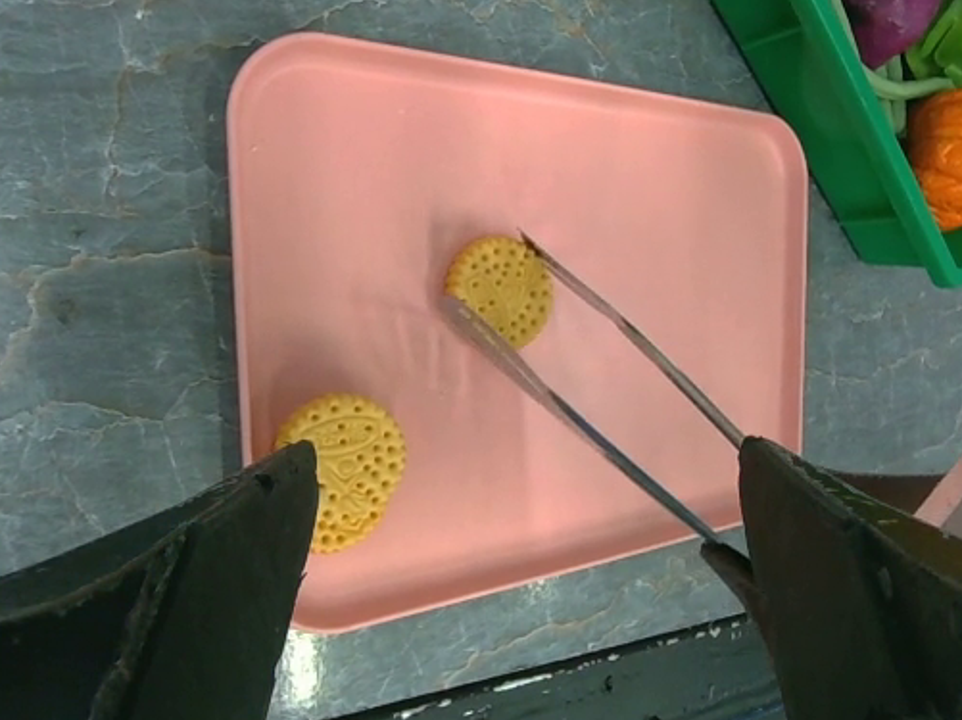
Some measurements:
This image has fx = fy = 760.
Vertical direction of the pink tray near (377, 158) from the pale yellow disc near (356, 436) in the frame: up
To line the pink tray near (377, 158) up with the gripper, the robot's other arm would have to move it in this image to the right.
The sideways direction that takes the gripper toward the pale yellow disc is left.
